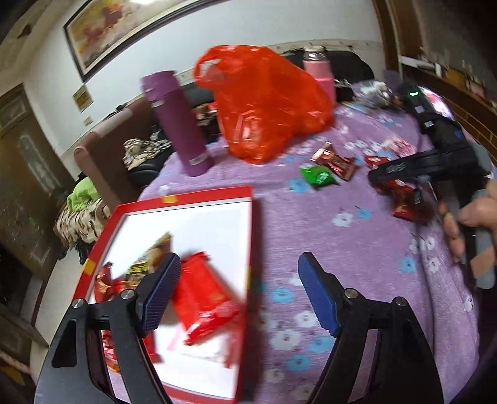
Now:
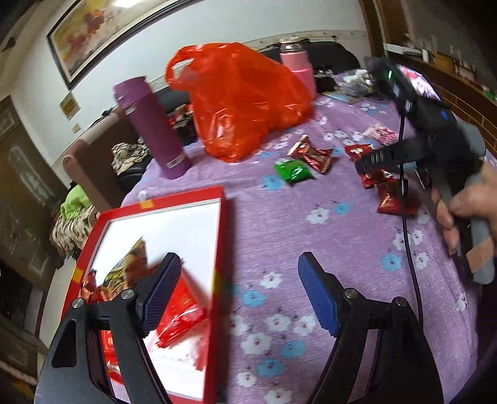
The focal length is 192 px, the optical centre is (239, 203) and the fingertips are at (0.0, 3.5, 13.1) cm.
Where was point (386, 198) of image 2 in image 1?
[402, 206]
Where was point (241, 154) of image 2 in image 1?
[266, 156]
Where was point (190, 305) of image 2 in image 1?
[221, 302]
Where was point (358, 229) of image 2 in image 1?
[378, 233]
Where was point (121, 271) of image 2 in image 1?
[145, 265]
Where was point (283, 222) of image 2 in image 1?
[310, 223]
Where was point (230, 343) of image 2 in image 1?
[260, 340]
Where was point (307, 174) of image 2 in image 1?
[331, 180]
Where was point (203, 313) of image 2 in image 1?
[236, 309]
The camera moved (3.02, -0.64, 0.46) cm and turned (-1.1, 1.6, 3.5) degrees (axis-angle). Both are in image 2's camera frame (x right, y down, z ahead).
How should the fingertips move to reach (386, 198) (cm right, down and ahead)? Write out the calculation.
Match in image 1: (402, 206)
Lens distortion: too large to triangulate
Estimated depth ≈ 17.5 cm
Right of the camera ≈ 17.1 cm
Down from the camera ≈ -0.6 cm
From the fingertips = (right, down, depth) − fingertips = (17.1, -0.6, 17.5) − (0.0, 3.5, 13.1) = (17.1, -4.1, 4.4) cm
Between the fingers? no
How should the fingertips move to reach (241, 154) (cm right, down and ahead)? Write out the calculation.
Match in image 1: (266, 156)
Lens distortion: small
With the camera's turn undone = (266, 156) rotated by (1.1, -1.6, -3.5) degrees = (258, 151)
Parallax in x = 258 − 241 = 17 px
Pixels from centre = 258 − 239 = 19 px
Depth = (focal length × move right − pixels from centre × move ahead) / parallax = (192 × 3.02 − 19 × 0.46) / 17 = (579.84 − 8.74) / 17 = 571.1 / 17 = 33.6 cm
Right of the camera ≈ 0.5 cm
Down from the camera ≈ -8.8 cm
From the fingertips = (right, down, depth) − fingertips = (0.5, -8.8, 33.6) − (0.0, 3.5, 13.1) = (0.5, -12.3, 20.5) cm
Between the fingers? no
